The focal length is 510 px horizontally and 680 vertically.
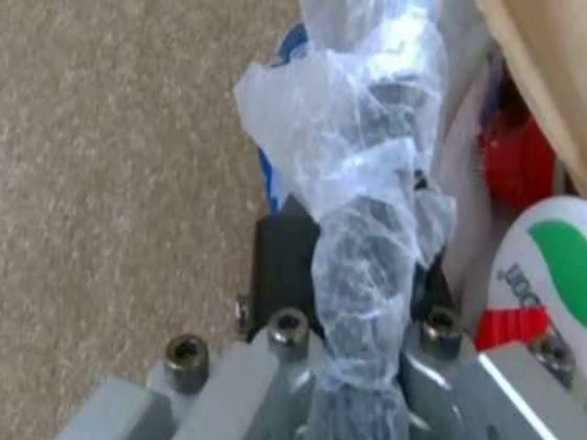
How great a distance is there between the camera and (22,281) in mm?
292

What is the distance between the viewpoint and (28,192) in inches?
11.93

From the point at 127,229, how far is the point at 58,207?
0.137 ft

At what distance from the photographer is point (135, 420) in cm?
7.7

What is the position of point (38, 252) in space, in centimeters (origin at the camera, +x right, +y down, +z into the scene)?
(-15.0, 1.4, 29.7)

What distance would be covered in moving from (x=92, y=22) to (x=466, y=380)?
318 mm

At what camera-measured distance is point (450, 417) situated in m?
0.098

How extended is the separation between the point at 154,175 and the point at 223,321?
0.083m

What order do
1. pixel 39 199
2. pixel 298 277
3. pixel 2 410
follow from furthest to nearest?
pixel 39 199, pixel 2 410, pixel 298 277

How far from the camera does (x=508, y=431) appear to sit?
0.081 metres

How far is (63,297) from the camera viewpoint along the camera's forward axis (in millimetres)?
296

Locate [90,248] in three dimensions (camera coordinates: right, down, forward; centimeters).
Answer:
(-12.2, 1.3, 30.6)

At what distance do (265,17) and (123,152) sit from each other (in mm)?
126

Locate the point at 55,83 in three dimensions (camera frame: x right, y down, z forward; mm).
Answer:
(-151, -66, 321)

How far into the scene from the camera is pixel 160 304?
30.9 centimetres

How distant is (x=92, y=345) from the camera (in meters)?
0.295

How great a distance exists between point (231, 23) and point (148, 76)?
6.7cm

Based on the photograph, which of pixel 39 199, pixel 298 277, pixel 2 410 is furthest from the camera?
pixel 39 199

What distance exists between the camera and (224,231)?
0.329m

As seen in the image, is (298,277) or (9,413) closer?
(298,277)

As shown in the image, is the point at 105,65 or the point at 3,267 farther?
the point at 105,65

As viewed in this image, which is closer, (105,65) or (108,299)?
(108,299)

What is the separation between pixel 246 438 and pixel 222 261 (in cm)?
25.2
